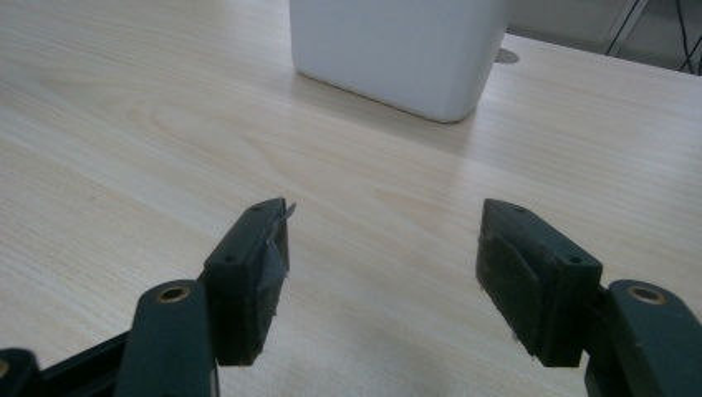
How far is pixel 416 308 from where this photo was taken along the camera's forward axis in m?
0.141

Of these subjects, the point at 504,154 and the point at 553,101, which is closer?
the point at 504,154

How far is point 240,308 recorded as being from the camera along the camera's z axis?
0.224 ft

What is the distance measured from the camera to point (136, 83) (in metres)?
0.253

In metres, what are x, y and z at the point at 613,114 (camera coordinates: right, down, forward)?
(0.205, -0.065, 0.278)

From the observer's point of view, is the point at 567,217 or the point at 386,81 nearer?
the point at 567,217

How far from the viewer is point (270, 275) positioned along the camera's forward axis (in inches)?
3.13

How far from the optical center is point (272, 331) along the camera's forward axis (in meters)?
0.129

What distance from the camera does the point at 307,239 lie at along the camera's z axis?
16.2cm

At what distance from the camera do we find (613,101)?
0.973 feet

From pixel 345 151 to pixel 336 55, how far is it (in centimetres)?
8.2

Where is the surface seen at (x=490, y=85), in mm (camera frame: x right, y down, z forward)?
(118, -95, 300)

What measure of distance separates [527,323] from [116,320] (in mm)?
132

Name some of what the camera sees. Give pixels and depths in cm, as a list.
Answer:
- white container [398,50]: 22.6 cm

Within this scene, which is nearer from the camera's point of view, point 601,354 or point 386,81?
point 601,354

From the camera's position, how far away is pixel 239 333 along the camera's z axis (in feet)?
0.228

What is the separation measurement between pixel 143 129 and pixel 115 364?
0.614 ft

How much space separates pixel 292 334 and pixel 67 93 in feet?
0.761
